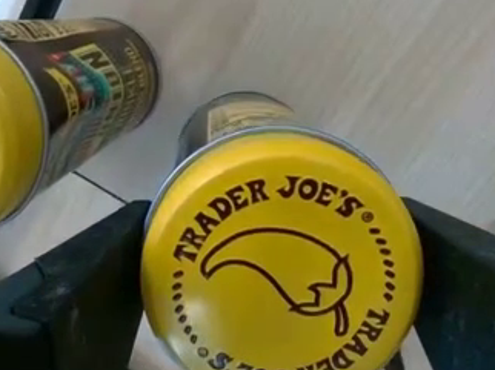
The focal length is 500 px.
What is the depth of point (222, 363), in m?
0.09
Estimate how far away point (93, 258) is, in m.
0.07
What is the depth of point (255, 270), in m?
0.08
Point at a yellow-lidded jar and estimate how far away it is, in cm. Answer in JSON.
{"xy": [283, 252], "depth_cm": 8.2}
